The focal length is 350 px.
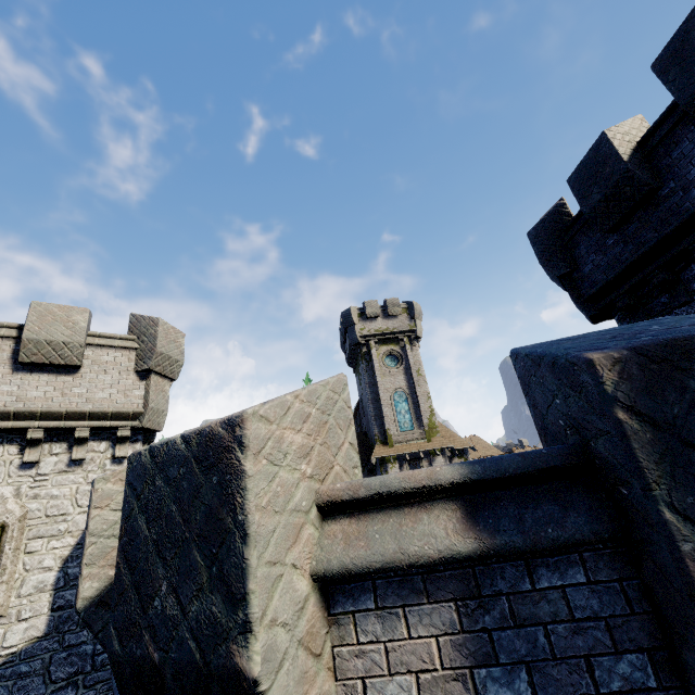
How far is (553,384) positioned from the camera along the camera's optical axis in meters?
2.39

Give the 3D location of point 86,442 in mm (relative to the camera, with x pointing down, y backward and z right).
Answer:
(2713, -9922, -7457)

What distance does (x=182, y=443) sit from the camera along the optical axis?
2.33 meters

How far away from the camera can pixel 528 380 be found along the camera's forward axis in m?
2.84

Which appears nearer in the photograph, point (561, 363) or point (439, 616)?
point (439, 616)

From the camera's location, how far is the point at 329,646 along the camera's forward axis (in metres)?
1.99

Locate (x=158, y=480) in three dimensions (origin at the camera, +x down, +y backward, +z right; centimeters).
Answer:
(91, -238, -130)

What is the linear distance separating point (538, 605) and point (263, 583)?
1484 millimetres

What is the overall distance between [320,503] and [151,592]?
3.70ft

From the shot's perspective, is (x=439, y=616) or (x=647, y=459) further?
(x=439, y=616)

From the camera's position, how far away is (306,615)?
193 centimetres

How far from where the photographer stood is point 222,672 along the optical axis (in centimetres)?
169

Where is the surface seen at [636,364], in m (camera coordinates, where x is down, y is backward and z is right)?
(0.09, -1.84, 1.53)

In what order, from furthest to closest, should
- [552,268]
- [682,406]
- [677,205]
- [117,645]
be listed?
[552,268] → [677,205] → [117,645] → [682,406]

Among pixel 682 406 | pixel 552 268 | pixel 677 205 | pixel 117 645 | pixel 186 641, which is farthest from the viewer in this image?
pixel 552 268

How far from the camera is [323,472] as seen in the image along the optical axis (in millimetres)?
2467

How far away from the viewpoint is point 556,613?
1864mm

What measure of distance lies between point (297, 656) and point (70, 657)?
1067 cm

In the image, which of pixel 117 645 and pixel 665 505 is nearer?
pixel 665 505

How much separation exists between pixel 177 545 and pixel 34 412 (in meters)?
10.3

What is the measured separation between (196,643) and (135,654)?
0.59 meters

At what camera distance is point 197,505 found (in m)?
2.09

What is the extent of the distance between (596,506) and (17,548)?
12.1 m
